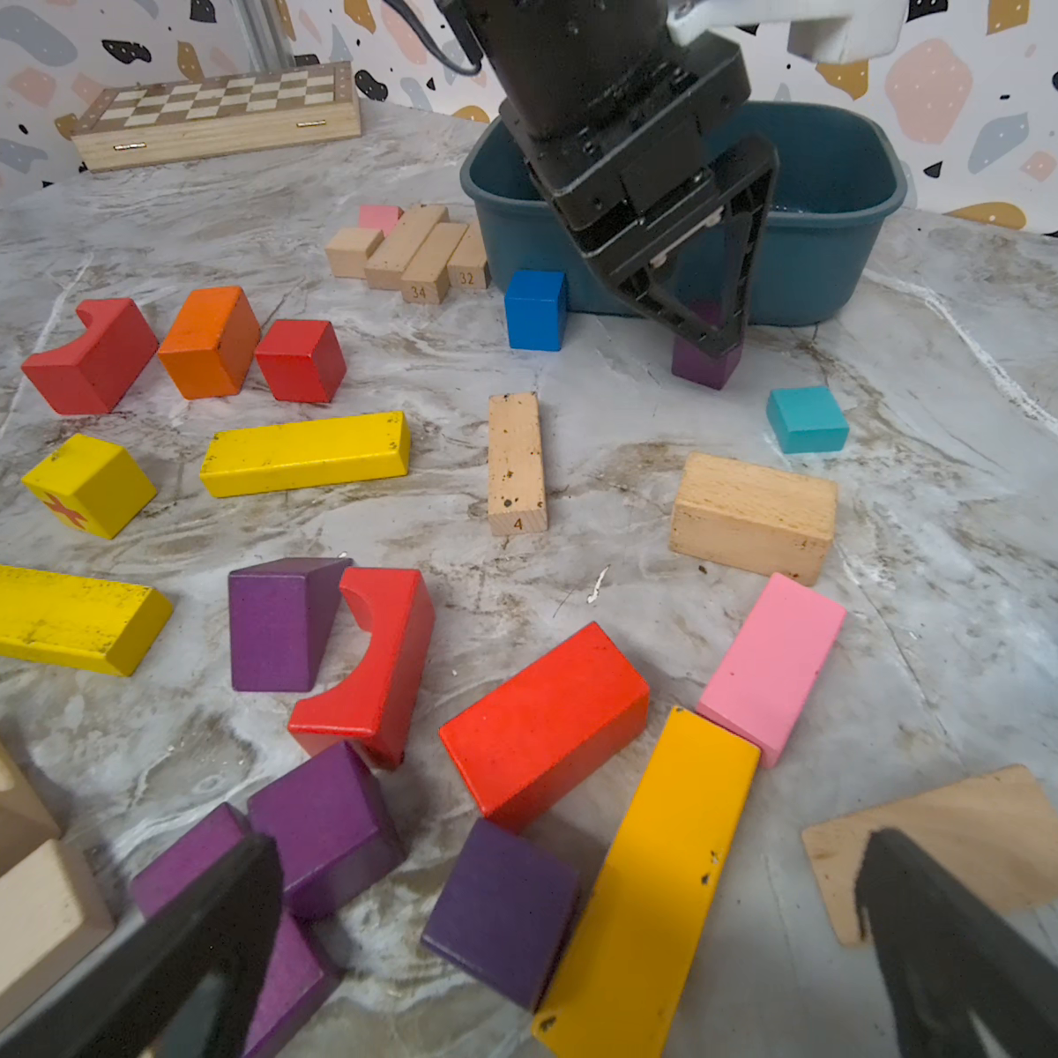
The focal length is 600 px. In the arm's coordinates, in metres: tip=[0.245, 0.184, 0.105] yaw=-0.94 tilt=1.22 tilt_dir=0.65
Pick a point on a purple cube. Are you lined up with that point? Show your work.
Purple cube: pixel (500, 905)
Where the gripper would land if it went straight down: (590, 960)
Offset right in the picture ≈ -0.022 m
Offset up in the picture ≈ 0.009 m
Picture right, in the arm's axes = (cos(yaw), sin(yaw)) = (cos(-0.94), sin(-0.94)) = (0.590, -0.808)
Picture up, in the arm's axes = (-sin(yaw), cos(yaw)) = (0.808, 0.590)
Move = offset right × picture right + offset up × picture up = -0.022 × (0.590, -0.808) + 0.009 × (0.808, 0.590) = (-0.006, 0.023) m
Goal = tip + move = (0.245, 0.184) + (-0.006, 0.023) = (0.239, 0.207) m
Distance to move = √((-0.006)² + 0.023²) = 0.024 m
Lined up (within 0.02 m)? 0.024 ≥ 0.02, so no
